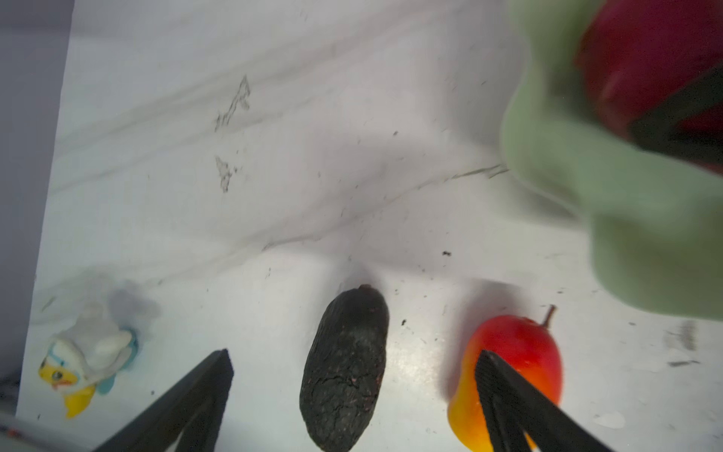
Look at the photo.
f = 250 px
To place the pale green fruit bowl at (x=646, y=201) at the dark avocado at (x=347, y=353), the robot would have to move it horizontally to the left in the image.
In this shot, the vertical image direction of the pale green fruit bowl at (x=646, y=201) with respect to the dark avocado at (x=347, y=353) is up.
